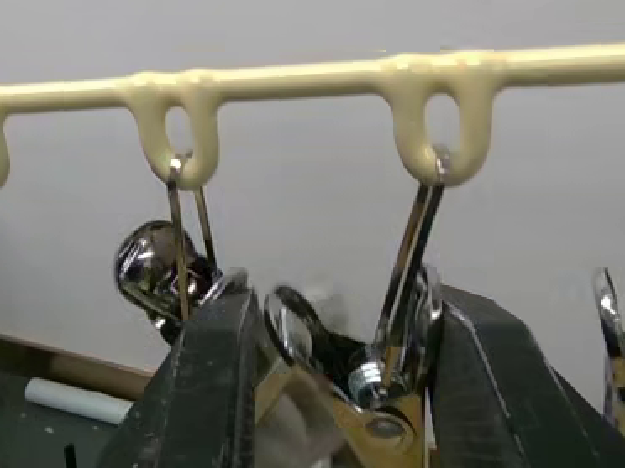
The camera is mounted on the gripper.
From where this photo was taken, how far away is pixel (523,361) in cm? A rough figure will do.
Approx. 8 centimeters.
From where this photo was taken, how far away is pixel (189,420) in cm? A rough figure will do.
Approx. 7 centimeters.
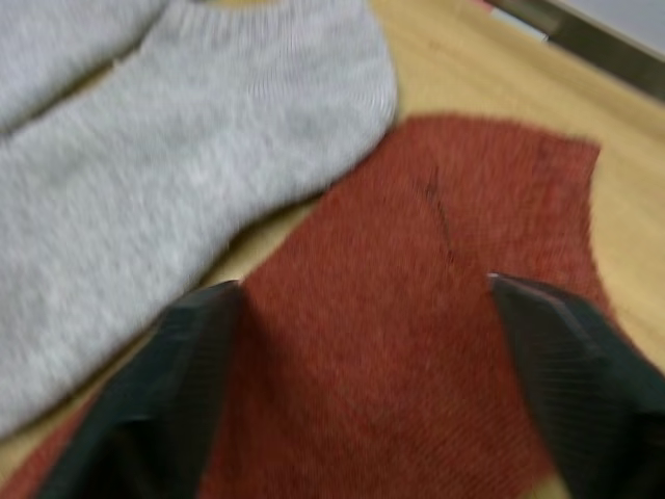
From where this photo was taken, how far away is pixel (320,193) in cm? A rough figure will do.
Approx. 13 centimeters.
From where this photo was taken, how far away is pixel (582,209) in cm? A rough figure will do.
Approx. 13 centimeters.
